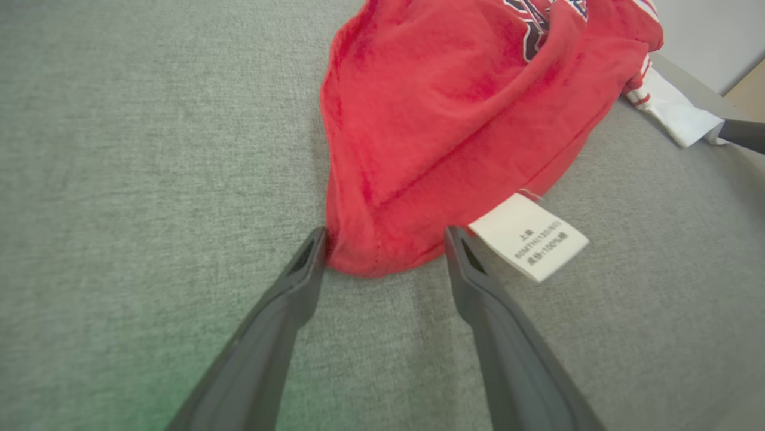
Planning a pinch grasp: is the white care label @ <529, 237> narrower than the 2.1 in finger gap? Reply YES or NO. YES
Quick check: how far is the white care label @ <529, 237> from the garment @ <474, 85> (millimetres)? 85 mm
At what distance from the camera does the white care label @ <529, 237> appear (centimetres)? 9.7 cm
